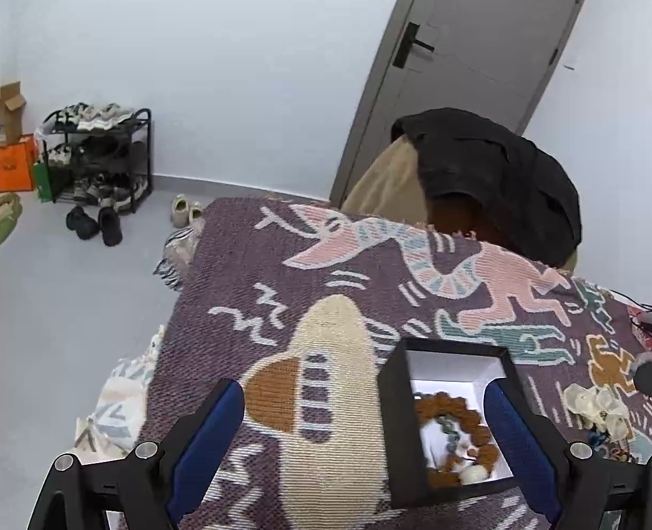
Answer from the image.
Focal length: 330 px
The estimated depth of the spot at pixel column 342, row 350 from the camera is 0.28 metres.
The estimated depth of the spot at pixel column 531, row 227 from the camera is 0.58 metres.
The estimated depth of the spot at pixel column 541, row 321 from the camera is 0.38 metres.
